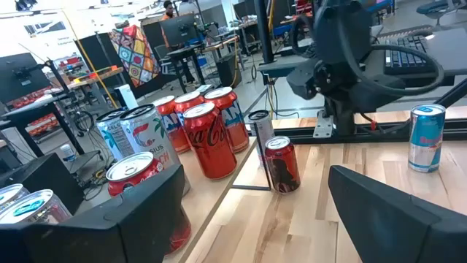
Suppose a half-photo thumbnail must include the silver can at 39,208. Which half, left or right, should it show? left
Which side of the dark red can at 222,96, right or left from the camera's view, is nearer to the silver can at 39,208 for a hand to reach in? left
A list sorted from nearest to farthest from the camera puts the silver can at 39,208 before the red cola can at 205,128. Is that order wrong or correct? correct
In OpenGL-style texture coordinates with v = 0 at the bottom of the image, which has the smaller v, the silver can at 39,208 or the dark red can at 222,96? the silver can
Starting at the camera, which would the arm touch after the longer straight move, the red cola can at 205,128 or the silver can at 39,208? the red cola can
